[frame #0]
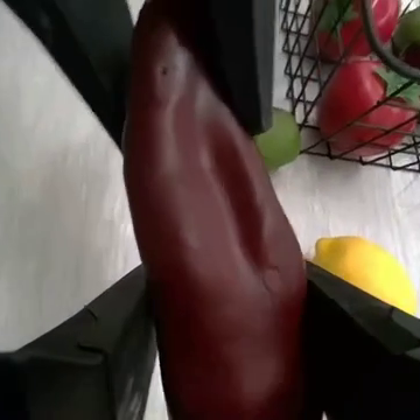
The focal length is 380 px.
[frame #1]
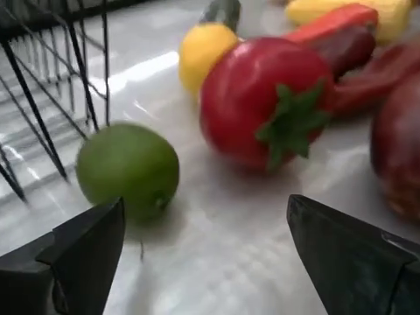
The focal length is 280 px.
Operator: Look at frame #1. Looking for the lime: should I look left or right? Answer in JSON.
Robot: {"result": "left"}
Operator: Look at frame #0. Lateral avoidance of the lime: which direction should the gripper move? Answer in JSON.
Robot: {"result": "left"}
